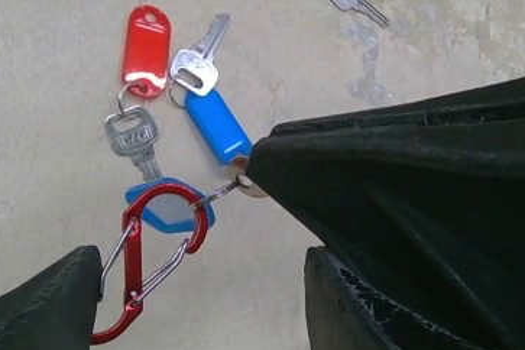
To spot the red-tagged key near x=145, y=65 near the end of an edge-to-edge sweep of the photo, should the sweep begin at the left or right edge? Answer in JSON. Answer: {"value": "right"}
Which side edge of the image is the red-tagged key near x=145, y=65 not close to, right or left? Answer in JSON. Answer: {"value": "right"}
